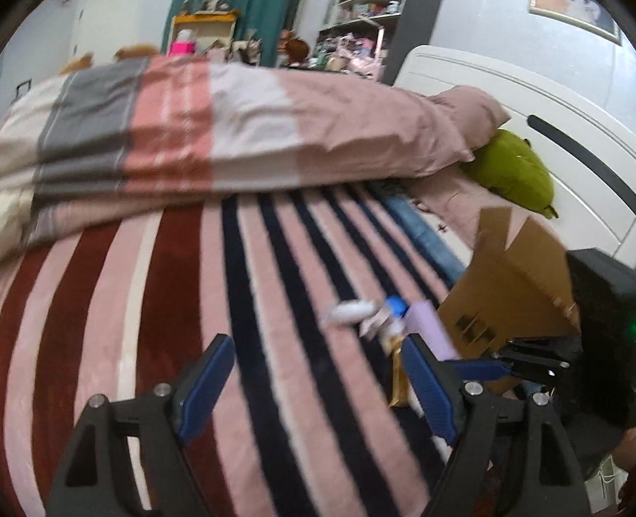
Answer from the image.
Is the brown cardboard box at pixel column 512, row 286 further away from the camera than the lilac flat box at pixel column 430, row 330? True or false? False
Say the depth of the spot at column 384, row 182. 659 mm
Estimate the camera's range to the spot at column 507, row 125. 679 mm
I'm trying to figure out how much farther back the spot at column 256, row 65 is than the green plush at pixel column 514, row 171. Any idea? 1368 mm
